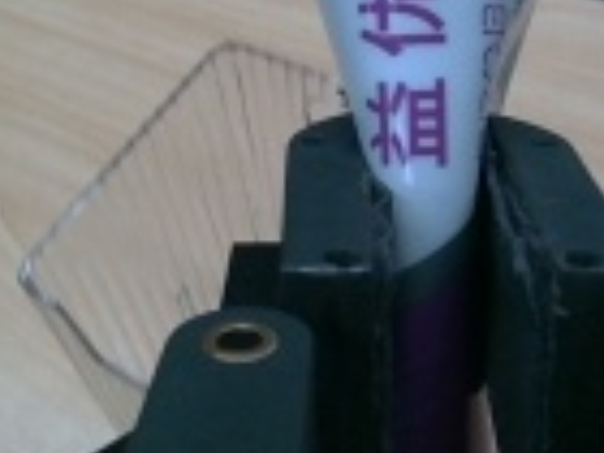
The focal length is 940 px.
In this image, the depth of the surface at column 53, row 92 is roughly 44.2 cm.
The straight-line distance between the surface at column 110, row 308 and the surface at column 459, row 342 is 18.3 cm.
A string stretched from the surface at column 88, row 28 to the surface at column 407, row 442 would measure 41.4 cm.
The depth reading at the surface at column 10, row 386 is 33.9 cm.
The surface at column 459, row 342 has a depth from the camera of 9.3 cm.
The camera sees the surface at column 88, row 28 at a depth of 47.2 cm.
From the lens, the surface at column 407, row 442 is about 9.5 cm away.
